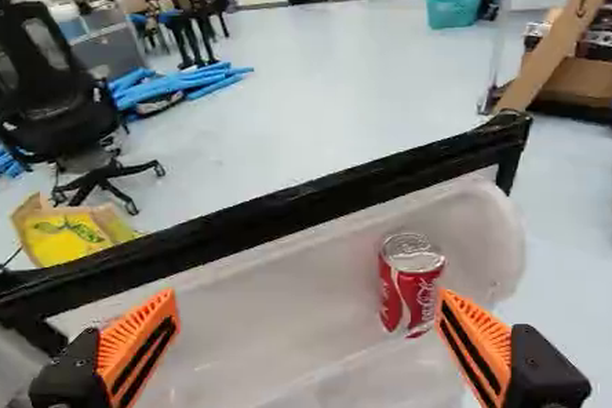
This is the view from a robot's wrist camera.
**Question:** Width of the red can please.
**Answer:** 0.047 metres

